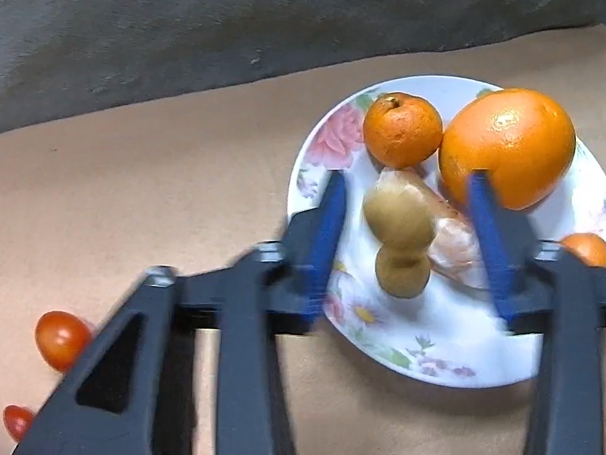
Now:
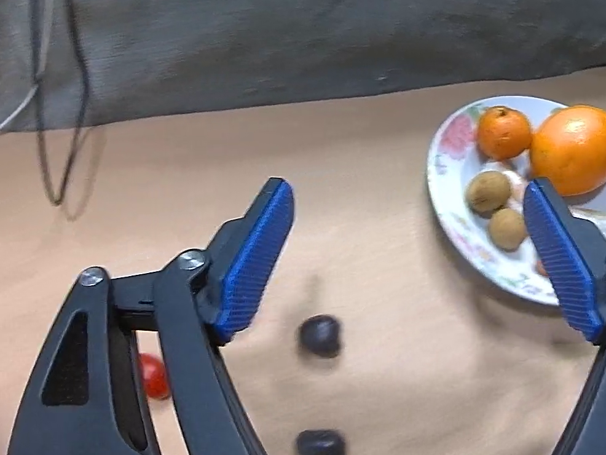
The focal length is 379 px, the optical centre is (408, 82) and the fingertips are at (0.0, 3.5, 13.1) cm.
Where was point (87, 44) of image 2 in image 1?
out of view
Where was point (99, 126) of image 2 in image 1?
out of view
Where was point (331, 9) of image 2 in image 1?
out of view
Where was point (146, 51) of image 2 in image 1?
out of view
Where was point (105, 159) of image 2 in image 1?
out of view
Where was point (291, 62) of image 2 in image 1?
[134, 51]
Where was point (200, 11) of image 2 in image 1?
[23, 5]
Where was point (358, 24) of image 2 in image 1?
out of view
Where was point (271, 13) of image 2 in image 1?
out of view
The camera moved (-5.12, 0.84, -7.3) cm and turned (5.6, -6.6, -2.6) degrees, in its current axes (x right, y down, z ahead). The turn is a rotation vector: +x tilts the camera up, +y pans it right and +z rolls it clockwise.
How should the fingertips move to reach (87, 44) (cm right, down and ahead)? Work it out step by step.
Same point in image 1: out of view, so can't triangulate
Estimated depth ~ 18.9 cm
Right of the camera ~ -22.0 cm
Down from the camera ~ -2.6 cm
From the fingertips = (right, down, depth) - fingertips = (-22.0, -2.6, 18.9) - (0.0, 3.5, 13.1) = (-22.0, -6.1, 5.8) cm
Between the fingers? no
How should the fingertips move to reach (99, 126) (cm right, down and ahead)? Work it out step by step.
Same point in image 1: out of view, so can't triangulate
Estimated depth ~ 22.2 cm
Right of the camera ~ -24.3 cm
Down from the camera ~ 3.5 cm
From the fingertips = (right, down, depth) - fingertips = (-24.3, 3.5, 22.2) - (0.0, 3.5, 13.1) = (-24.3, 0.0, 9.1) cm
Between the fingers? no
